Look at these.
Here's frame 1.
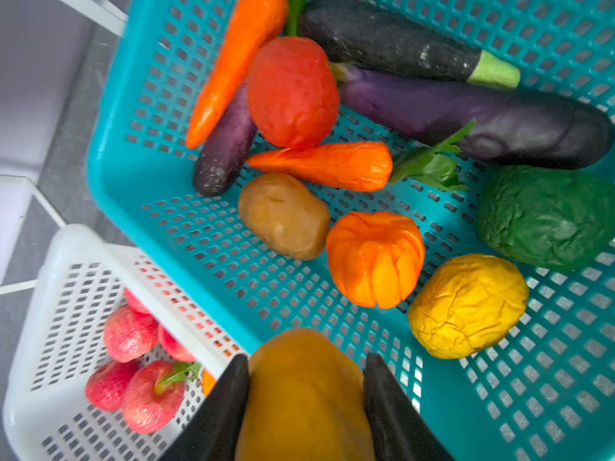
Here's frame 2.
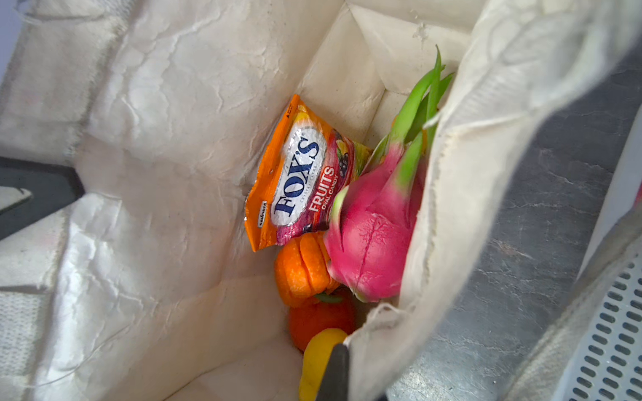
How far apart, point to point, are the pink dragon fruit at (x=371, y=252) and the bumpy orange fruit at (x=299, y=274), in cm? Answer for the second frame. 8.6
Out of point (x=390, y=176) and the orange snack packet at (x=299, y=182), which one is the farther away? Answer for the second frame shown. orange snack packet at (x=299, y=182)
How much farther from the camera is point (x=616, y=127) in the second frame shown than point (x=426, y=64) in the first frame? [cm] 5.6
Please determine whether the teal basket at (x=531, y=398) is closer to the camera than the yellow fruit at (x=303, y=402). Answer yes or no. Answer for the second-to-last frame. no
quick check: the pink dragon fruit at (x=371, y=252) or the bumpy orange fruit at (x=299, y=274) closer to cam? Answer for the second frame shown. pink dragon fruit
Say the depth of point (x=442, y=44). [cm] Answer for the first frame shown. 17.7
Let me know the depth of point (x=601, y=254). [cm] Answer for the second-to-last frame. 15.5
